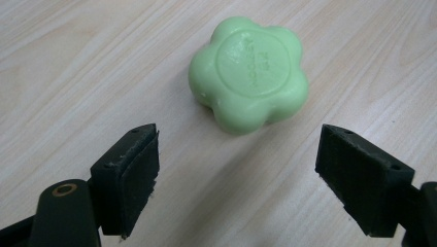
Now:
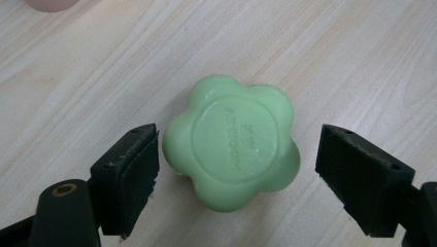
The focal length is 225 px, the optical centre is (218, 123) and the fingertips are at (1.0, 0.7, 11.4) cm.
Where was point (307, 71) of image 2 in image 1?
[313, 33]
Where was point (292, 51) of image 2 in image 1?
[299, 17]
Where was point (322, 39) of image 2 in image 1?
[325, 8]
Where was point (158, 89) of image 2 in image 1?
[182, 43]
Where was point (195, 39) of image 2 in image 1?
[216, 4]
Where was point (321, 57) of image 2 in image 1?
[325, 22]
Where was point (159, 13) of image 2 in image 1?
out of view
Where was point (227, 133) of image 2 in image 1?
[246, 58]
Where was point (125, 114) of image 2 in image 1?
[150, 63]
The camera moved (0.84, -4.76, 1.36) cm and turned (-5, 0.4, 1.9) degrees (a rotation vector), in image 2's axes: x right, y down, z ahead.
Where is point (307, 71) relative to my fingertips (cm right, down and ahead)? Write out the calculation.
Same point in image 1: (313, 33)
Lens distortion: small
With the camera's turn undone = (313, 33) rotated by (5, -0.4, -1.9) degrees = (312, 6)
Disparity in y = 6 - 71 = -65 px
Pixels from centre = 6 - 123 = -117 px
Depth = (focal length * move down - pixels from centre * move ahead) / disparity = (225 * (-4.76) - (-117) * 1.36) / (-65) = (-1071 - (-159.12)) / (-65) = -911.88 / (-65) = 14.0 cm
Right of the camera = (x - centre x) * depth / focal length = (307 - 218) * 14.0 / 225 = 5.5 cm
Down from the camera = (y - centre y) * depth / focal length = (71 - 123) * 14.0 / 225 = -3.2 cm
From the fingertips = (right, down, depth) - fingertips = (5.5, -3.2, 14.0) - (1.0, 0.7, 11.4) = (4.5, -3.9, 2.6) cm
Between the fingers? no
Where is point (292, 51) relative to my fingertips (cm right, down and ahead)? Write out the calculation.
Same point in image 1: (299, 17)
Lens distortion: small
With the camera's turn undone = (299, 17) rotated by (5, -0.4, -1.9) degrees = (297, -11)
Disparity in y = -11 - 51 = -62 px
Pixels from centre = -11 - 123 = -134 px
Depth = (focal length * move down - pixels from centre * move ahead) / disparity = (225 * (-4.76) - (-134) * 1.36) / (-62) = (-1071 - (-182.24)) / (-62) = -888.76 / (-62) = 14.3 cm
Right of the camera = (x - centre x) * depth / focal length = (292 - 218) * 14.3 / 225 = 4.7 cm
Down from the camera = (y - centre y) * depth / focal length = (51 - 123) * 14.3 / 225 = -4.6 cm
From the fingertips = (right, down, depth) - fingertips = (4.7, -4.6, 14.3) - (1.0, 0.7, 11.4) = (3.7, -5.3, 2.9) cm
Between the fingers? no
